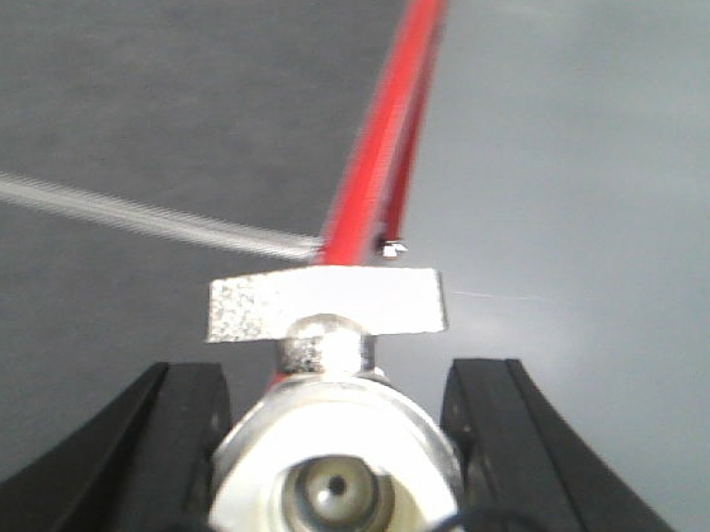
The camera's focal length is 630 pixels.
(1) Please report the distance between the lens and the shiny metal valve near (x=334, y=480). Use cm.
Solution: ~11.9 cm.
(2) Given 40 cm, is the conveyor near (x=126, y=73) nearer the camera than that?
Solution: No.
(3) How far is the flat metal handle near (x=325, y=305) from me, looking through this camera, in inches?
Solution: ~6.6 in.
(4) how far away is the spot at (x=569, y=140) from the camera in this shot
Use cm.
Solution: ~175.8 cm.
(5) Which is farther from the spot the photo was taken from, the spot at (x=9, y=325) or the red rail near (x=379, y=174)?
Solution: The red rail near (x=379, y=174).
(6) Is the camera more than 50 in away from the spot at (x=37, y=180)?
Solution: No.
